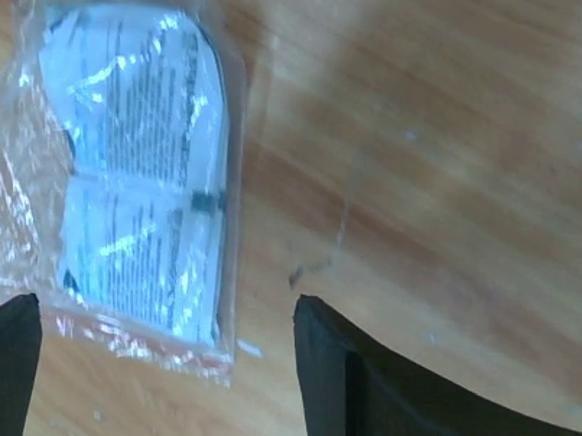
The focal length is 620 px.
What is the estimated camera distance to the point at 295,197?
167mm

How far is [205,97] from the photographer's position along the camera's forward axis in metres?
0.150

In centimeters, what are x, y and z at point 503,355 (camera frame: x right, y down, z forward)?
(5.4, 3.6, 16.9)

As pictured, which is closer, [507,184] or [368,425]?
[368,425]

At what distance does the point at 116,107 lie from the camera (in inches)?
6.14

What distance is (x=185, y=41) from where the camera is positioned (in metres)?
0.144

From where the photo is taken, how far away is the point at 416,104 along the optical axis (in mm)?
149

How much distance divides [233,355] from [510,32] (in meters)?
0.119

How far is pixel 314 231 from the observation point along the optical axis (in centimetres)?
17.0

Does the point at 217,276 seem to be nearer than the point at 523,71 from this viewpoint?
No

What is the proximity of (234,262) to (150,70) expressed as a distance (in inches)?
2.42

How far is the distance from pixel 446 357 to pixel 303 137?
7.1 cm

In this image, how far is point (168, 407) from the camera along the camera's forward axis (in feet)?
0.705

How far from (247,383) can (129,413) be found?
55 mm

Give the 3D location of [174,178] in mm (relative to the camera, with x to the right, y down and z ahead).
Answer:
(-32, -11, 165)

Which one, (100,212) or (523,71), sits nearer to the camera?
(523,71)

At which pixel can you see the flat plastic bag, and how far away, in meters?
(126, 182), 0.168 meters

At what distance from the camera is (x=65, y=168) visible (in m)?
0.173
